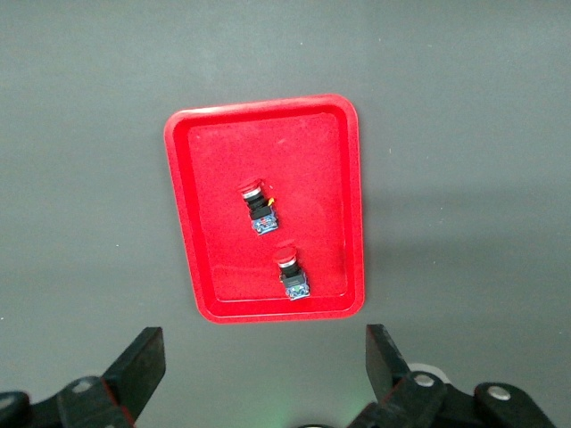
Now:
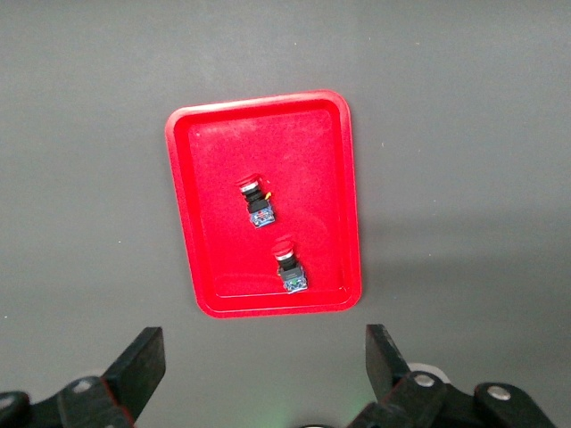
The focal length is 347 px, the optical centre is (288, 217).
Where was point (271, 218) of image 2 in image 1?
[274, 225]
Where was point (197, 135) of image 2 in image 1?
[197, 137]
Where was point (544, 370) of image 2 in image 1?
[543, 375]
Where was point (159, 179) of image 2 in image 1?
[158, 183]
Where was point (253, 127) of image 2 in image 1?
[257, 130]
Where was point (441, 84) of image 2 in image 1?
[453, 89]
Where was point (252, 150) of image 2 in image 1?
[254, 154]
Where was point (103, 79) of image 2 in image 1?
[98, 78]
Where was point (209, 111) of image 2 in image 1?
[210, 113]
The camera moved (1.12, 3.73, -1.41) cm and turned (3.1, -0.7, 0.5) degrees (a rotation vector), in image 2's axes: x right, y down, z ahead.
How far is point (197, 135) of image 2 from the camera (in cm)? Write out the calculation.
Match in image 1: (197, 137)
Lens distortion: small
With the camera's turn undone = (197, 137) rotated by (-3.1, 0.7, -0.5) degrees = (202, 158)
Parallax in y = 158 − 135 = 23 px
Pixels from centre = 158 − 217 = -59 px
Depth = (focal length × move down − pixels from centre × move ahead) ÷ parallax = (347 × 3.73 − (-59) × (-1.41)) ÷ 23 = (1294.31 − 83.19) ÷ 23 = 1211.12 ÷ 23 = 52.7 cm
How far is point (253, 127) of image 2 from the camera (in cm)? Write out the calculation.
Match in image 1: (257, 130)
Lens distortion: small
With the camera's turn undone = (257, 130) rotated by (-3.1, 0.7, -0.5) degrees = (261, 150)
Parallax in y = 150 − 127 = 23 px
Pixels from centre = 150 − 217 = -67 px
Depth = (focal length × move down − pixels from centre × move ahead) ÷ parallax = (347 × 3.73 − (-67) × (-1.41)) ÷ 23 = (1294.31 − 94.47) ÷ 23 = 1199.84 ÷ 23 = 52.2 cm
